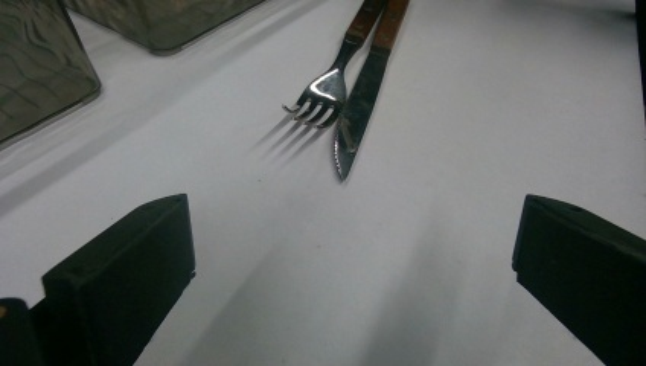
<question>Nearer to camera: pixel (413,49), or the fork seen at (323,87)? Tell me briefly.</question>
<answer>The fork seen at (323,87) is closest.</answer>
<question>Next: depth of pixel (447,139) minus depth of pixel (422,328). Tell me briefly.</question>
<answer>Estimated 2.5 in.</answer>
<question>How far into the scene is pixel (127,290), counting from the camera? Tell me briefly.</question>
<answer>About 2.4 in from the camera.</answer>
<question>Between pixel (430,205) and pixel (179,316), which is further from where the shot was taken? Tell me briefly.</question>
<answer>Pixel (430,205) is further away.</answer>
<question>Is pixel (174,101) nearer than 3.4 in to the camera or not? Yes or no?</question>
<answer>no</answer>
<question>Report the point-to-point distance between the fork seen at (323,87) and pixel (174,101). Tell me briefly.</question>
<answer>Roughly 3.2 in.</answer>
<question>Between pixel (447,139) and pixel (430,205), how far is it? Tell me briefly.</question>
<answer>Around 1.9 in.</answer>
